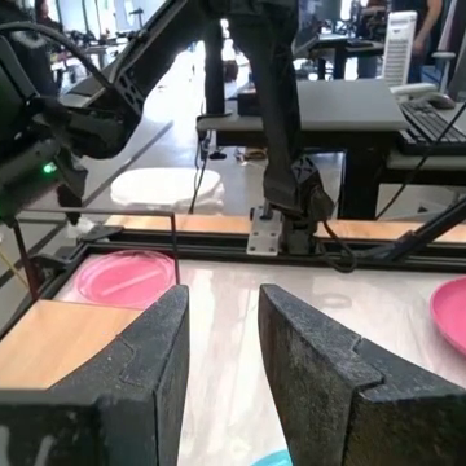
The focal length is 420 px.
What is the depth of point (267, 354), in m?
0.095
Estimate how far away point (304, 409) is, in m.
0.075
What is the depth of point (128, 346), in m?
0.072
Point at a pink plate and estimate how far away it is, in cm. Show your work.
Position in the image: (123, 278)
Edge pixels: (74, 280), (174, 280)
Apparent size = 174 − 74 = 100 px
True size ≈ 16.0 cm
Depth = focal length × true size ÷ apparent size = 420 × 16.0 ÷ 100 = 67.2 cm
